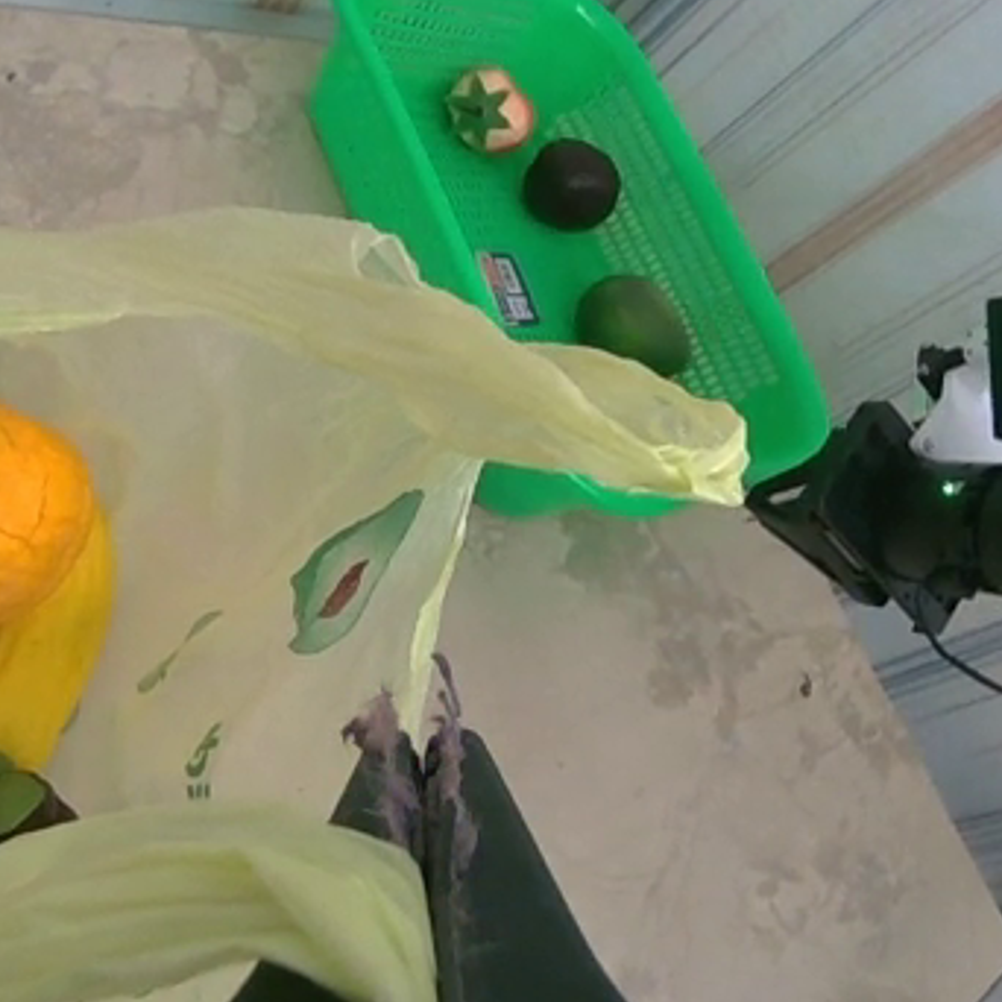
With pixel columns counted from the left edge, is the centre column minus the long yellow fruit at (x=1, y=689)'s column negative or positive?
positive
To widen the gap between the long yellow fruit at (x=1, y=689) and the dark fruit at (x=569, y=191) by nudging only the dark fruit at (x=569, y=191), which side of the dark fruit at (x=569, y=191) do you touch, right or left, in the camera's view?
left
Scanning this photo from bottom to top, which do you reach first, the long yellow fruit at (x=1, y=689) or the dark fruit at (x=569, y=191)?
the long yellow fruit
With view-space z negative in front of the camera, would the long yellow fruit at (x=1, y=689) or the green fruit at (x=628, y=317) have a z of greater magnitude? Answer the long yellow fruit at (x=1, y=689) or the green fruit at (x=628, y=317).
the green fruit
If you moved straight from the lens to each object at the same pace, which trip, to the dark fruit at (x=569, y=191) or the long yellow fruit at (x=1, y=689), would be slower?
the dark fruit
